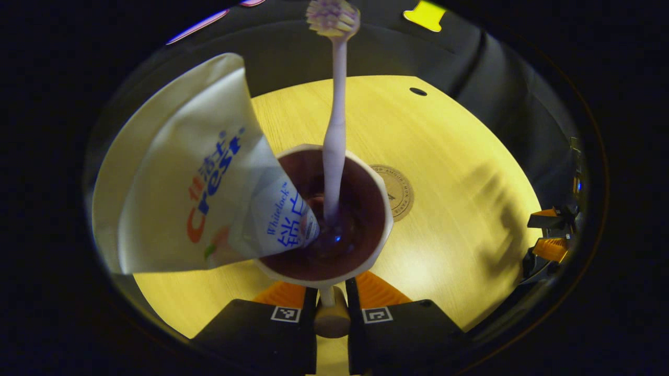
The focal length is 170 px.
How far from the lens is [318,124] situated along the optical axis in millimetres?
274

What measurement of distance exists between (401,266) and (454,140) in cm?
30.1

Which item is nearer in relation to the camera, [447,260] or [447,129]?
[447,260]

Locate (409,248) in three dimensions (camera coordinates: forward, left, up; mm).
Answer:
(186, -97, -82)

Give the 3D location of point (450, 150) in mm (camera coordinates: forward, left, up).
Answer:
(256, -227, 91)

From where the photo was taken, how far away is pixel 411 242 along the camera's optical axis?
0.625 ft

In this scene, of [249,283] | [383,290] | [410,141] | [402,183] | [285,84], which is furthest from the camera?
[285,84]

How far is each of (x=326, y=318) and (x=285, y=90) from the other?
466 mm

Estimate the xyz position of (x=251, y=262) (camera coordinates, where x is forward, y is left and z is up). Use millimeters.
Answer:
(177, 104, -102)

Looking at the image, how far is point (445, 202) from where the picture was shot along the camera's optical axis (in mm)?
213

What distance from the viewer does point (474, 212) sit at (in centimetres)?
20.6

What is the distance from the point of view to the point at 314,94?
0.318 metres

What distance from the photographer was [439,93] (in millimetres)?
363

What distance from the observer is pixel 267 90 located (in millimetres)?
313

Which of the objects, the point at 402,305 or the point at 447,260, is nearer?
the point at 402,305

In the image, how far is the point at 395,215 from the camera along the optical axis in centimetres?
20.3

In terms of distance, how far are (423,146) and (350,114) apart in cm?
15.1

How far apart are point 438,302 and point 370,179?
0.779ft

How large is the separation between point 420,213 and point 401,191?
0.045 m

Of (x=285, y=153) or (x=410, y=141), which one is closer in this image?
(x=285, y=153)

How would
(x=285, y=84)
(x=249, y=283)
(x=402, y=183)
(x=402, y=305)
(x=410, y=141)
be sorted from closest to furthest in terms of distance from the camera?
(x=402, y=305) → (x=249, y=283) → (x=402, y=183) → (x=410, y=141) → (x=285, y=84)

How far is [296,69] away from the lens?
0.280m

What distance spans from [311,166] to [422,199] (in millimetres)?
188
